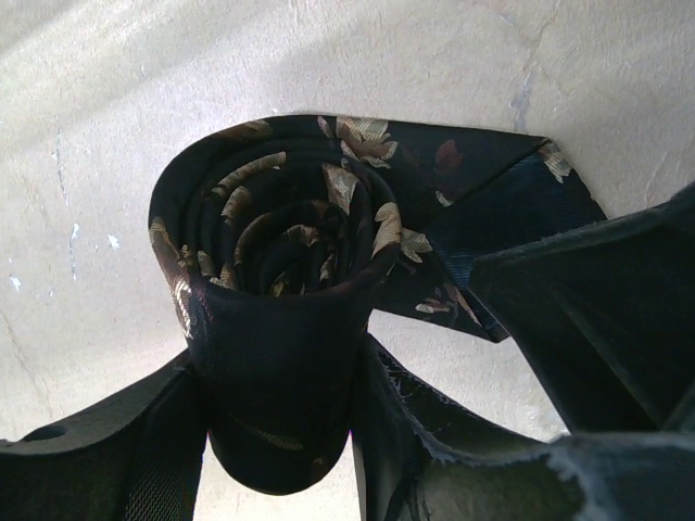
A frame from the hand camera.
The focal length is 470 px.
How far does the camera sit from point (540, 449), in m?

Maybe 0.040m.

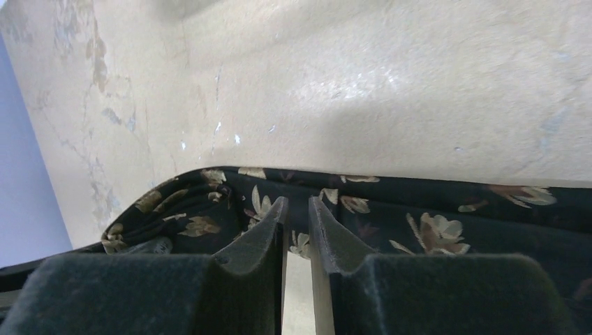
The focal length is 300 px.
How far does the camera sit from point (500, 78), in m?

Maybe 0.131m.

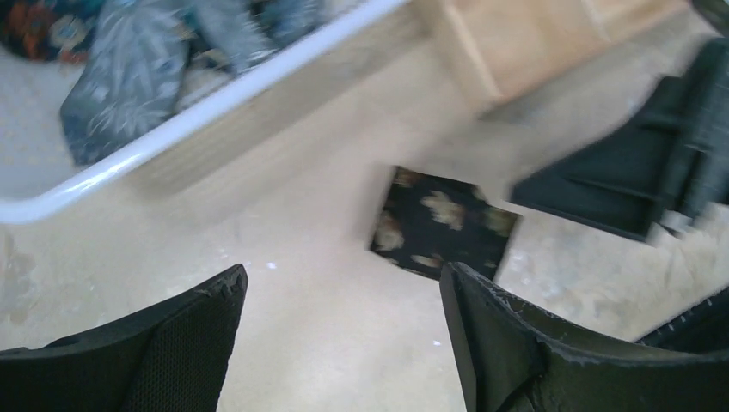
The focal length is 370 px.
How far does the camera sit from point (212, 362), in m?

Maybe 0.115m.

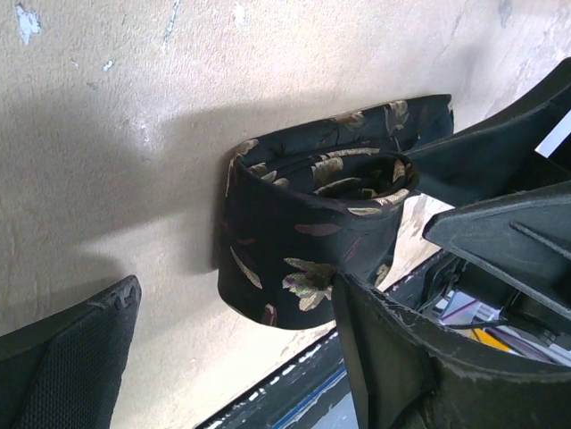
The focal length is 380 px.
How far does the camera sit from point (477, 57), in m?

Maybe 0.310m.

